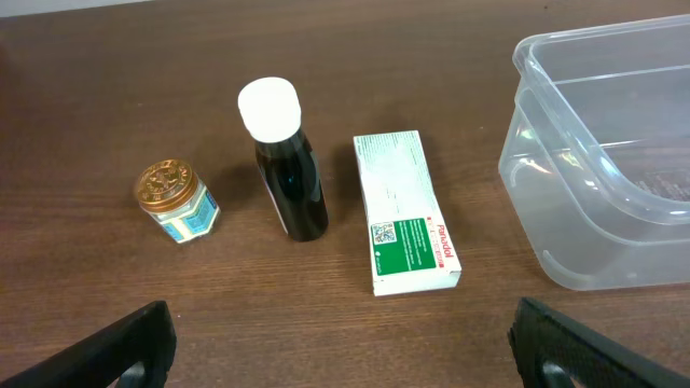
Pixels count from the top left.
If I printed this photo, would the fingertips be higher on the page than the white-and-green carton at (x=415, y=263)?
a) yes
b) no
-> b)
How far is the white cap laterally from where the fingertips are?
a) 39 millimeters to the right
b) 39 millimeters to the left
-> b)
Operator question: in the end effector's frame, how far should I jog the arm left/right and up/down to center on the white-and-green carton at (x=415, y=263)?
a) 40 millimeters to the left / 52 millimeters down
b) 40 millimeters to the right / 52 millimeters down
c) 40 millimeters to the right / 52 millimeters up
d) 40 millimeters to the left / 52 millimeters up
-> b)
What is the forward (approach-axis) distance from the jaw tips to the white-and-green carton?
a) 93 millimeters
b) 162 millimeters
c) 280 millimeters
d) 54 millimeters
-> a)
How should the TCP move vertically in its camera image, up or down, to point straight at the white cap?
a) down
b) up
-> b)
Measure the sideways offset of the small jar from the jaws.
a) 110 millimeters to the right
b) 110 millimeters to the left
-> b)
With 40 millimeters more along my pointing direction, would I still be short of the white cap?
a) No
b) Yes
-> b)
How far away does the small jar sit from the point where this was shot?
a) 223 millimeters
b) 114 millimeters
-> a)
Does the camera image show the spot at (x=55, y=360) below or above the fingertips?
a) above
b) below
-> b)
